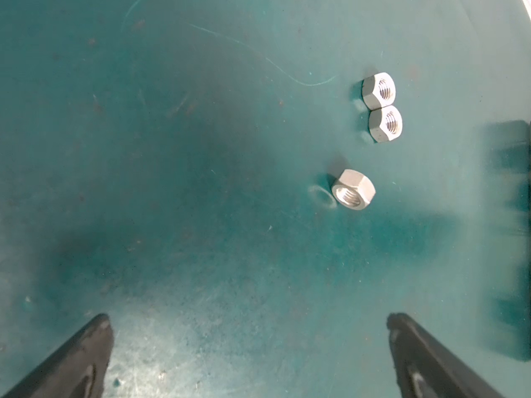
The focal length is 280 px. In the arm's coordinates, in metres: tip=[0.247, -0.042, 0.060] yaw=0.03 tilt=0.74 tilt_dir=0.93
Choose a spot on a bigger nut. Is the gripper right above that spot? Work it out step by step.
Bigger nut: at (353, 189)
Where the gripper would land: (193, 292)
Offset right in the picture ≈ 0.094 m
Offset up in the picture ≈ 0.048 m
Picture right, in the arm's axes = (cos(yaw), sin(yaw)) = (cos(0.03), sin(0.03)) = (1.000, 0.030)
Picture up, in the arm's axes = (-sin(yaw), cos(yaw)) = (-0.030, 1.000)
Move = offset right × picture right + offset up × picture up = 0.094 × (1.000, 0.030) + 0.048 × (-0.030, 1.000) = (0.093, 0.051) m
Target = tip + move = (0.247, -0.042) + (0.093, 0.051) = (0.340, 0.009) m
Length of the move = √(0.093² + 0.051²) = 0.106 m
Lined up (within 0.02 m)? 0.106 ≥ 0.02, so no
